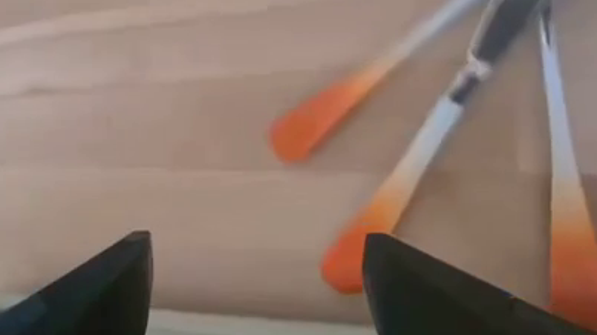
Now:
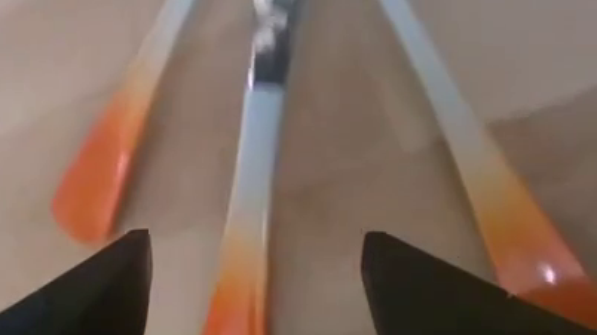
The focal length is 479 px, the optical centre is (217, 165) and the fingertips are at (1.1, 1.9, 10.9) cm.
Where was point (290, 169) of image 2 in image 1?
[444, 158]
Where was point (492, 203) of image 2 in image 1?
[566, 224]
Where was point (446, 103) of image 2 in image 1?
[561, 152]
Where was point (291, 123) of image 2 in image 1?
[459, 130]
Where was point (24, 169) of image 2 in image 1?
[261, 101]
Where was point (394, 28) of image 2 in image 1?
[547, 98]
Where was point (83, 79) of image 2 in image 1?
[330, 59]
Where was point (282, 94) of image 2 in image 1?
[461, 111]
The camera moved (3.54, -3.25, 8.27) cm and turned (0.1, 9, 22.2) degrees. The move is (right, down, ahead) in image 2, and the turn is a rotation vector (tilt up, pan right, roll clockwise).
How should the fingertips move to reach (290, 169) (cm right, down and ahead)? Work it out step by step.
Match in image 1: (444, 158)
Lens distortion: small
Without the rotation = (444, 158) rotated by (-0.1, -9, -22.2) degrees = (341, 93)
Shift in y = 93 - 169 = -76 px
Pixels from centre = 93 - 165 = -72 px
Depth = (focal length * move down - pixels from centre * move ahead) / shift = (479 * (-3.25) - (-72) * 8.27) / (-76) = (-1556.75 - (-595.44)) / (-76) = -961.31 / (-76) = 12.6 cm
Right of the camera = (x - centre x) * depth / focal length = (290 - 217) * 12.6 / 479 = 1.9 cm
Down from the camera = (y - centre y) * depth / focal length = (169 - 165) * 12.6 / 479 = 0.1 cm
Offset = (right, down, depth) - fingertips = (1.9, 0.1, 12.6) - (1.1, 1.9, 10.9) = (0.8, -1.8, 1.7) cm
Is that point where the fingertips would close? no
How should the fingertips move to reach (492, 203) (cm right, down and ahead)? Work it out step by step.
Match in image 1: (566, 224)
Lens distortion: small
Without the rotation = (566, 224) rotated by (-0.1, -9, -22.2) degrees = (460, 109)
Shift in y = 109 - 203 = -94 px
Pixels from centre = 109 - 165 = -56 px
Depth = (focal length * move down - pixels from centre * move ahead) / shift = (479 * (-3.25) - (-56) * 8.27) / (-94) = (-1556.75 - (-463.12)) / (-94) = -1093.63 / (-94) = 11.6 cm
Right of the camera = (x - centre x) * depth / focal length = (492 - 217) * 11.6 / 479 = 6.7 cm
Down from the camera = (y - centre y) * depth / focal length = (203 - 165) * 11.6 / 479 = 0.9 cm
Offset = (right, down, depth) - fingertips = (6.7, 0.9, 11.6) - (1.1, 1.9, 10.9) = (5.6, -1.0, 0.7) cm
Is that point where the fingertips would close? no
